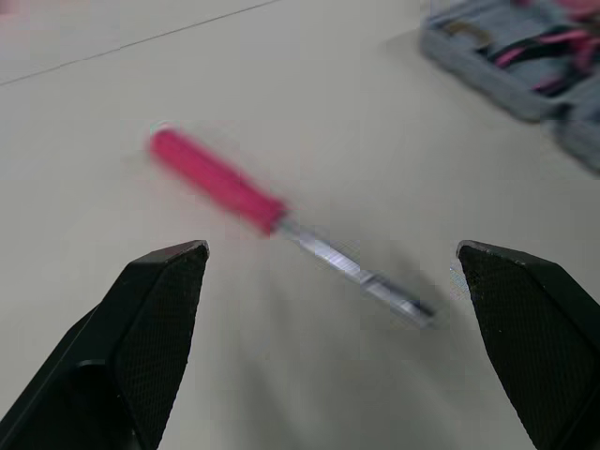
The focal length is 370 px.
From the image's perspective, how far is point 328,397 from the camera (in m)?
0.14

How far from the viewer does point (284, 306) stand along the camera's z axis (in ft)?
0.53

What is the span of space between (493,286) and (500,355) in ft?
0.05

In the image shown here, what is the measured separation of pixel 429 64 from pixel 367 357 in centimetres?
21.9

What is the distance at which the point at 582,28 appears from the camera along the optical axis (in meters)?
0.28

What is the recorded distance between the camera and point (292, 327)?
0.513ft

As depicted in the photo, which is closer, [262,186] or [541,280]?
[541,280]

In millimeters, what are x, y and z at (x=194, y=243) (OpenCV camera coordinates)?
(-26, 5, 92)

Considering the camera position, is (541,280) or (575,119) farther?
(575,119)

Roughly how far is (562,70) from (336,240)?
0.700ft

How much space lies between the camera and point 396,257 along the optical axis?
0.583 ft

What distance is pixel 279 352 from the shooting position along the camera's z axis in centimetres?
14.8

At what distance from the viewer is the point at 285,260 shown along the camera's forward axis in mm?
177

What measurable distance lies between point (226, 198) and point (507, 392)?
0.500 feet

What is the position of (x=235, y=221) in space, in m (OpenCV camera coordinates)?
(-0.033, 0.000, 0.188)

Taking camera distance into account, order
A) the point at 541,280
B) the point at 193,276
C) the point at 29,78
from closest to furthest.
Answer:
the point at 541,280 → the point at 193,276 → the point at 29,78

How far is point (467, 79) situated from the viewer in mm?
262

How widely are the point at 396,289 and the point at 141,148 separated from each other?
0.16m

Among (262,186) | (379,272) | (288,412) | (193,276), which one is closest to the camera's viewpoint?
(193,276)

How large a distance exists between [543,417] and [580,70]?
277 mm

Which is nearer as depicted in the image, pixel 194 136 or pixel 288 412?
pixel 288 412

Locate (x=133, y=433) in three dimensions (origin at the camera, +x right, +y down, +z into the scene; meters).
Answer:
(-0.028, 0.036, 0.062)

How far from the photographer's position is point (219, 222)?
18.7cm
